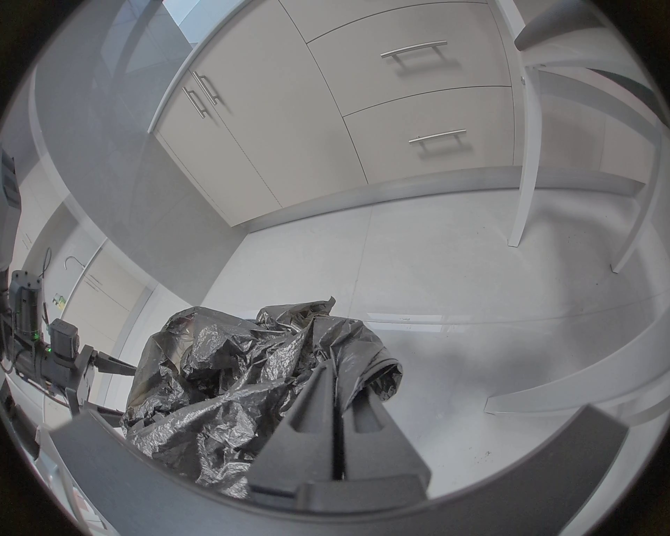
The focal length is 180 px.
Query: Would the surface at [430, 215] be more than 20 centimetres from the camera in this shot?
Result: Yes.
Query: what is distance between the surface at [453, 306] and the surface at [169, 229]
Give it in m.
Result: Estimated: 1.067 metres.
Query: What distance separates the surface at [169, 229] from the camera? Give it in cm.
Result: Roughly 62.9 centimetres from the viewpoint.
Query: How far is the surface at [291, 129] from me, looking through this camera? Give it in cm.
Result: 45.7 centimetres from the camera.
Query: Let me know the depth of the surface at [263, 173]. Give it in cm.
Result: That's 60.6 centimetres.
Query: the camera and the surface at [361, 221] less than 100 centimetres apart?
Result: Yes.
